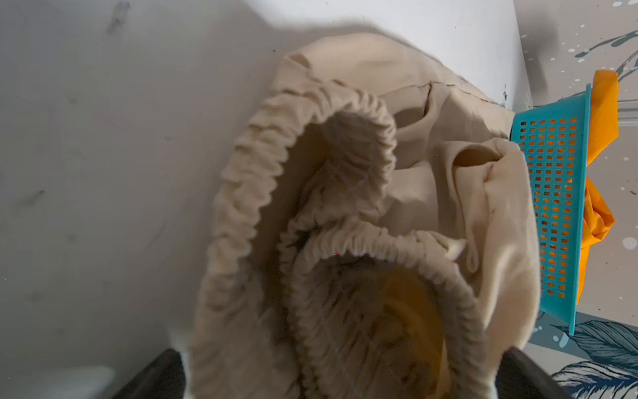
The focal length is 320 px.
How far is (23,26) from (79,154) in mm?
27

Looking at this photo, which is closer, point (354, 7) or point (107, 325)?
point (107, 325)

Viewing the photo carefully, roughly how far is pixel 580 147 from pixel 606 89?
0.084 metres

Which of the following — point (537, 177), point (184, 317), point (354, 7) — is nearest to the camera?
point (184, 317)

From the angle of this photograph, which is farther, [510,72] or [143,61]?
[510,72]

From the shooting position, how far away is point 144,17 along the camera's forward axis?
0.287 ft

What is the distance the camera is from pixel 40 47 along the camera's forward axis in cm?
7.3

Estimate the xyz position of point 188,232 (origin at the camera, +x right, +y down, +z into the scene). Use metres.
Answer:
(-0.040, 0.009, 0.105)

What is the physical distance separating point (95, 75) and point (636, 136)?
3.151ft

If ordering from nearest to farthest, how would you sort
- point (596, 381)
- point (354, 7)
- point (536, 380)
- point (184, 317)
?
point (536, 380) → point (184, 317) → point (354, 7) → point (596, 381)

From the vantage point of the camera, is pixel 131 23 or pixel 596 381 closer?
pixel 131 23

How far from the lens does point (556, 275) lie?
1.546 ft

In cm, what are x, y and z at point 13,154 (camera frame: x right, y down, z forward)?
(-6.5, -0.9, 7.3)

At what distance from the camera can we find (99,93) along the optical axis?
0.272 feet

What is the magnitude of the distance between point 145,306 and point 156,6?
78mm

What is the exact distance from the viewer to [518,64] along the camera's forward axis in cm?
54.8

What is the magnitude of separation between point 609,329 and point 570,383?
0.423 feet

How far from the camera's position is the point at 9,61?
0.070 meters

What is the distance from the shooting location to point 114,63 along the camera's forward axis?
8.4 centimetres

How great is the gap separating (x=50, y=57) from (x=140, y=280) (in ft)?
0.183

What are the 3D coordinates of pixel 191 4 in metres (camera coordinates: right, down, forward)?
(-0.038, -0.055, 0.096)

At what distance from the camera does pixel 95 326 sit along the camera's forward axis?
0.293ft

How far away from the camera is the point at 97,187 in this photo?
0.085 meters
